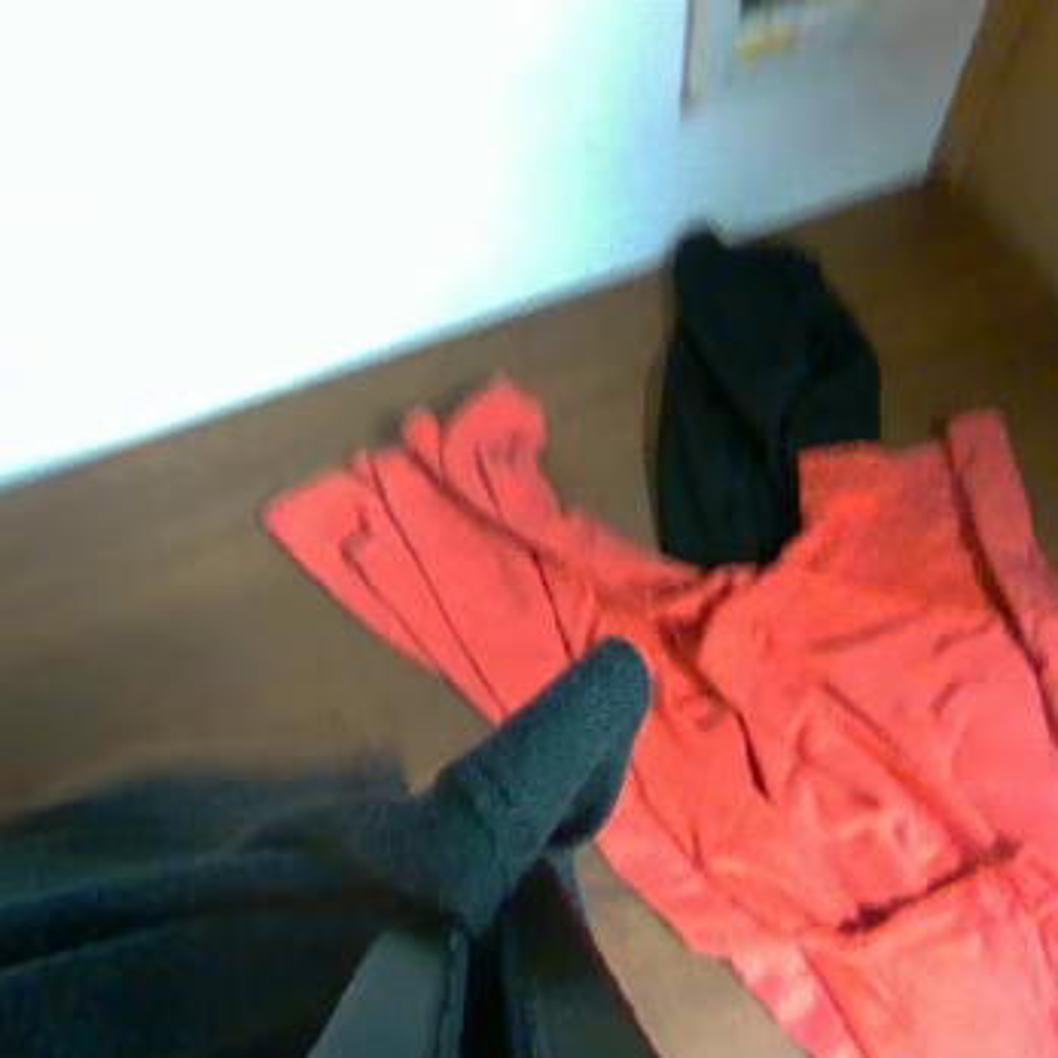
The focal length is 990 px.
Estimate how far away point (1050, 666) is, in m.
0.544
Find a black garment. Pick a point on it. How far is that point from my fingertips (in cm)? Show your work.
Where the fingertips would meet: at (477, 909), depth ≈ 9.5 cm
Black garment: at (769, 364), depth ≈ 66.3 cm
Ahead = object depth - fingertip depth = 66.3 - 9.5 = 56.8 cm
Right of the fingertips ≈ 19.5 cm
Down from the fingertips ≈ -15.7 cm
Straight-line distance = √(ahead² + right² + down²) = √(56.8² + 19.5² + (-15.7)²) = 62.1 cm
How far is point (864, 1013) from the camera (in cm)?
47.8
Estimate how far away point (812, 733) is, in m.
0.539
